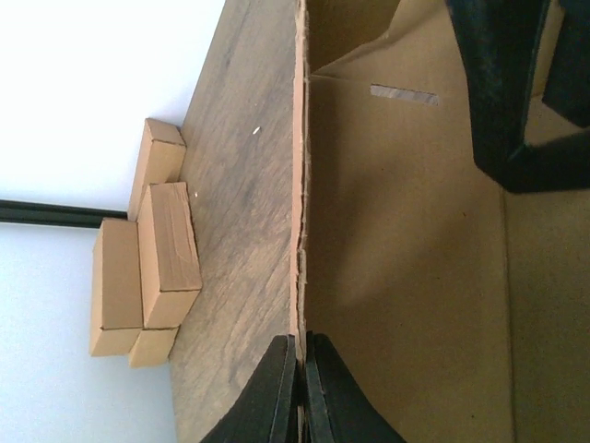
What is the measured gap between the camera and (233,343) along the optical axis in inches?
14.35

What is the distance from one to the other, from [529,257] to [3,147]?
70.9 cm

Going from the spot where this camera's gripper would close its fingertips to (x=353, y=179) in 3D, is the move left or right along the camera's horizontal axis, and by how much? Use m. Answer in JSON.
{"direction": "right", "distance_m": 0.020}

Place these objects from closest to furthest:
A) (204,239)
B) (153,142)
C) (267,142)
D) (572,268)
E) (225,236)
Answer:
(572,268) < (267,142) < (225,236) < (204,239) < (153,142)

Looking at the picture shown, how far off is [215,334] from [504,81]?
15.46 inches

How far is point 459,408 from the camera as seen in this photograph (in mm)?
131

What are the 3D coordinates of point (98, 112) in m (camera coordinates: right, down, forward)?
(-0.317, -0.178, 0.565)

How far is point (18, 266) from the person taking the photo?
1.949ft

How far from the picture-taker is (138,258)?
1.779ft

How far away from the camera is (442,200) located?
140 mm

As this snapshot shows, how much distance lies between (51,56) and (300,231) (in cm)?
57.0

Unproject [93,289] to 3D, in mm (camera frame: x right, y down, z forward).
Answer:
(-305, 96, 532)

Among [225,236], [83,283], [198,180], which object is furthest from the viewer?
[83,283]

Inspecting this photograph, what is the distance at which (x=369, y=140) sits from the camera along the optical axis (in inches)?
5.39

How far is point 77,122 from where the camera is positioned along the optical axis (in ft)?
1.865

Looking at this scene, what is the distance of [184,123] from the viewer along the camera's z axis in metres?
0.588

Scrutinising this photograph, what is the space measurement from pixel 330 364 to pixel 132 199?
0.662 meters

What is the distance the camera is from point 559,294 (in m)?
0.130

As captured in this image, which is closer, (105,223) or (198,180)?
(198,180)

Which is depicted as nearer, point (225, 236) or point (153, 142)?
point (225, 236)

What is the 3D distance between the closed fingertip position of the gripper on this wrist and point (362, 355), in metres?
0.039

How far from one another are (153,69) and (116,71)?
2.04 inches

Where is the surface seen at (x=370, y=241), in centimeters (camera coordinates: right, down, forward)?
(2.6, 0.6, 13.1)

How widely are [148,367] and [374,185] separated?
581 mm

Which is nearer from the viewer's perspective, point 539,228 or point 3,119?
point 539,228

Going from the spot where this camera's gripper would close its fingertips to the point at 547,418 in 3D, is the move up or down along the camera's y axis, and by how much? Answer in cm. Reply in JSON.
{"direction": "down", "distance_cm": 3.5}

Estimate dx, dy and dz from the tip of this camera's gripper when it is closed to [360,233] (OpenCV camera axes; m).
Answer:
(0.022, -0.032, 0.035)
